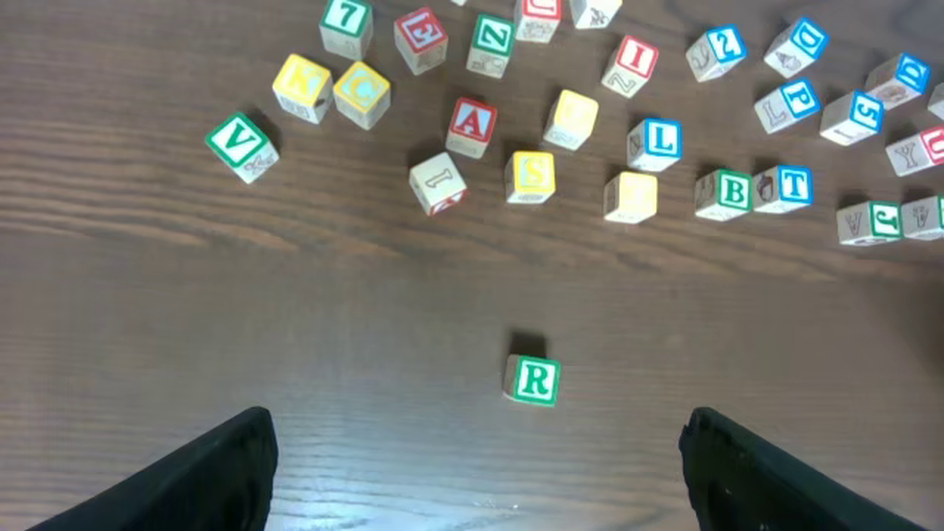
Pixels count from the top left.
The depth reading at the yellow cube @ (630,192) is 14.0 in.
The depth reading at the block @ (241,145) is 12.4 in.
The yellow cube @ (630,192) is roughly 1.5 in across.
